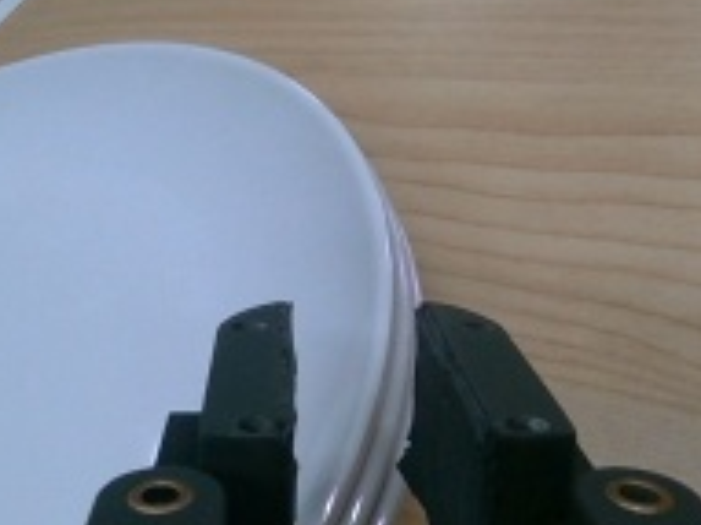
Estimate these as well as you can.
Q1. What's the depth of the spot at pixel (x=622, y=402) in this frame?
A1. About 0.14 metres from the camera.

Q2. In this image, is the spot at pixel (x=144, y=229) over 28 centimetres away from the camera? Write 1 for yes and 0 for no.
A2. 0

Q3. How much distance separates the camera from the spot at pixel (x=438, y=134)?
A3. It's 0.20 metres away.

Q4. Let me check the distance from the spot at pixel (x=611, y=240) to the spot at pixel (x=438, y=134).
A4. They're about 0.05 metres apart.

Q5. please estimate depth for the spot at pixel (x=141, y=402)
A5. It's 0.16 metres away.

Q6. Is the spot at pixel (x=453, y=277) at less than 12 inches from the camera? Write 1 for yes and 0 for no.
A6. 1

